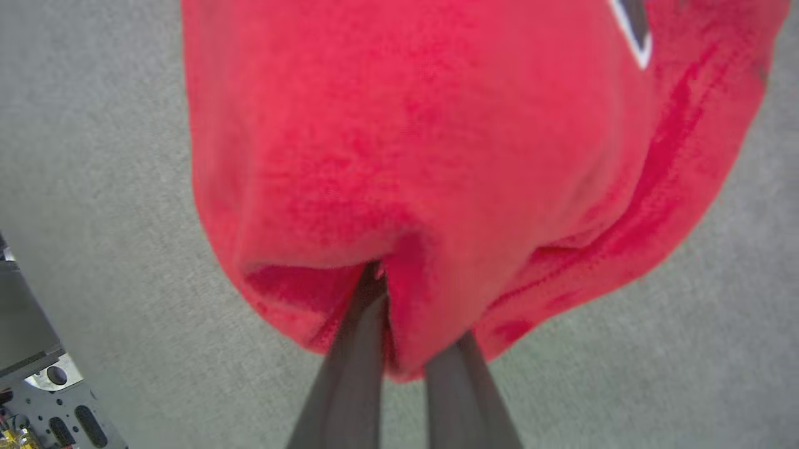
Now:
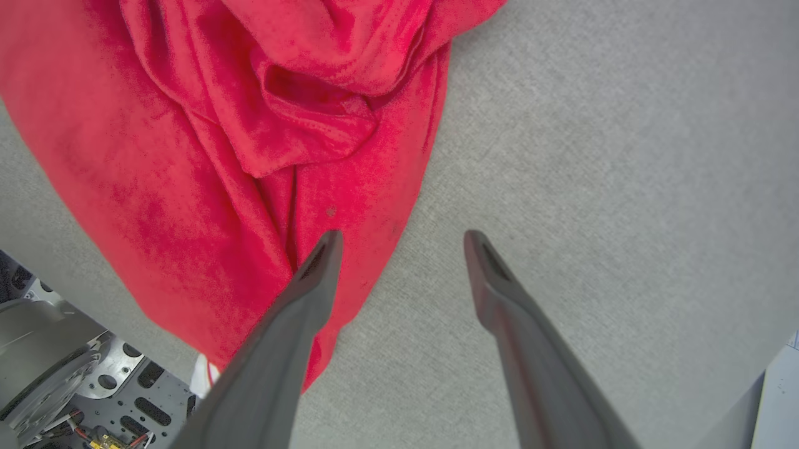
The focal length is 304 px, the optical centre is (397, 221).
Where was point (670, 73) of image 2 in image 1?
out of view
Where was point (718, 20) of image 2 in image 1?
out of view
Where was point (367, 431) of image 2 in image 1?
out of view
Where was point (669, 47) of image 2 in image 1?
out of view
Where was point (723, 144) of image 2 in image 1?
out of view
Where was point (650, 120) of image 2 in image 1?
out of view
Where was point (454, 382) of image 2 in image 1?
out of view
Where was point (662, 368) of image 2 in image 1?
out of view
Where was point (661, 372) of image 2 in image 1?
out of view
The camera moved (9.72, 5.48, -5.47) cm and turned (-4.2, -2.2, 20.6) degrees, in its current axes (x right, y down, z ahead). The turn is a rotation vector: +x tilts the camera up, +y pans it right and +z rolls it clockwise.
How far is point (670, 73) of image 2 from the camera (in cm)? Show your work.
In image 1: out of view, so can't triangulate
Estimated depth ~ 17.6 cm
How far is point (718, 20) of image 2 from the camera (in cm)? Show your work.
In image 1: out of view, so can't triangulate
Estimated depth ~ 17.8 cm
